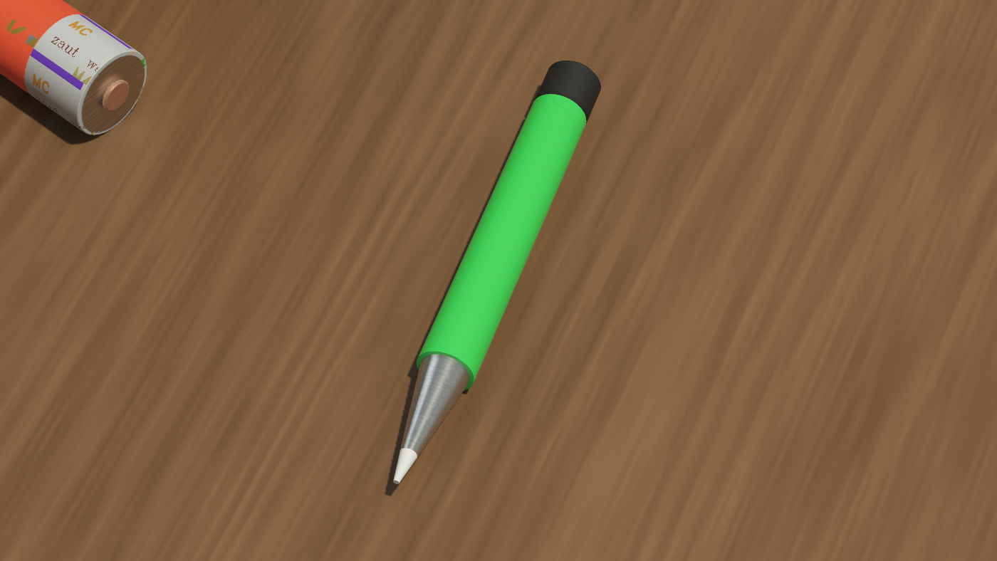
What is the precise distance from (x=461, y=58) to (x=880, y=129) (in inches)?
3.71

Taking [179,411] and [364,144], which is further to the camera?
[364,144]

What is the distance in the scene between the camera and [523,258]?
0.652m

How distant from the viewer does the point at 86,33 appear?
0.674m

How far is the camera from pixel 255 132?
0.684 m

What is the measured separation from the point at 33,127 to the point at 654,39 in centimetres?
13.9

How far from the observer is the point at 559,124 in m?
0.670

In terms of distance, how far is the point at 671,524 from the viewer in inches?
24.41

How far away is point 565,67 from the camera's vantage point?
0.680 meters

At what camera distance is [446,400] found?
62.8 centimetres

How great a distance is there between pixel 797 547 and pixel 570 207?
3.83 inches

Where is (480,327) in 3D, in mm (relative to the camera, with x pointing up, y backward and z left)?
(-9, -637, 4)

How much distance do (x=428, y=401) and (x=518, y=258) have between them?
4.1cm

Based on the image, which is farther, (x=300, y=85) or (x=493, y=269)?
(x=300, y=85)

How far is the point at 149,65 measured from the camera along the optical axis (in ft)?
2.284

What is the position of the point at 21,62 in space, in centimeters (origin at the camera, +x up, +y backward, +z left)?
(4.7, -67.6, 10.3)

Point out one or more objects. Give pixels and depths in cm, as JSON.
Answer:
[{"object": "battery", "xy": [70, 63], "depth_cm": 66.9}]
